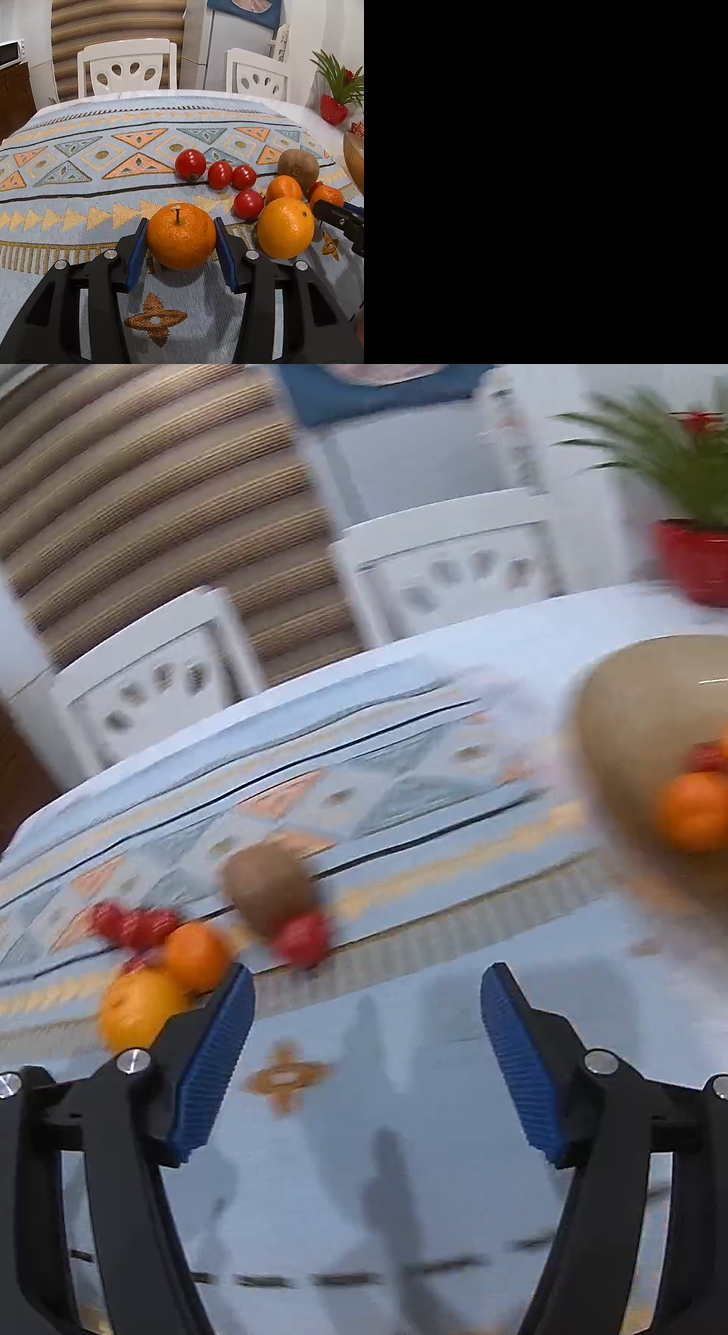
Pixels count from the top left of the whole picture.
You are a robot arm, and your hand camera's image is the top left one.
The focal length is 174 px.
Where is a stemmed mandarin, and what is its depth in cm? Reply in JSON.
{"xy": [180, 238], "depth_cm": 9.3}
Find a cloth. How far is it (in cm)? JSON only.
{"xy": [68, 196], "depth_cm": 15.9}
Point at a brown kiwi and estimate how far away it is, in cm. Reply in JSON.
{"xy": [297, 167], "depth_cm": 17.4}
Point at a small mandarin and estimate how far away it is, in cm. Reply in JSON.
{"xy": [283, 189], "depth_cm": 15.5}
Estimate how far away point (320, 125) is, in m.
0.461
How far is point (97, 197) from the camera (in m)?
0.164
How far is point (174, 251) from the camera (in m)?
0.091
